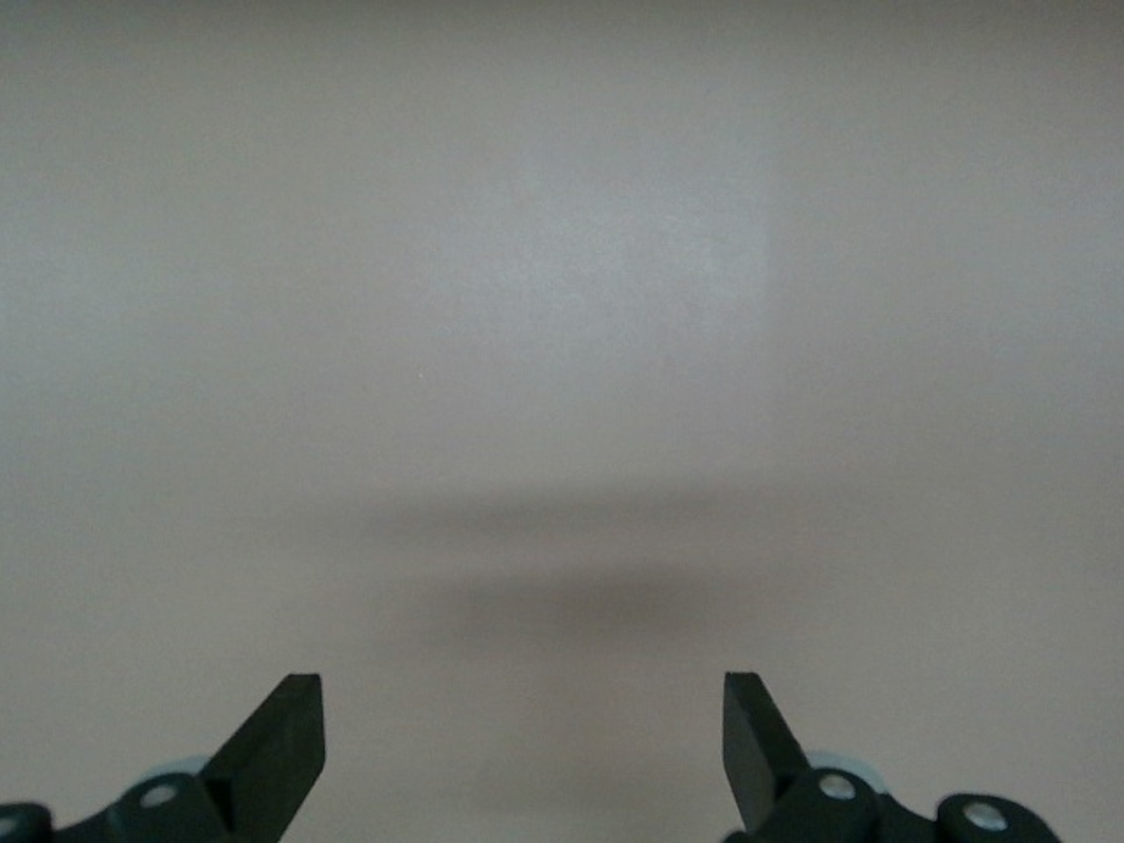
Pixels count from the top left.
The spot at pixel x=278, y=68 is 0.0 cm above the table.
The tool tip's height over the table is 37.6 cm.
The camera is 53.3 cm above the table.
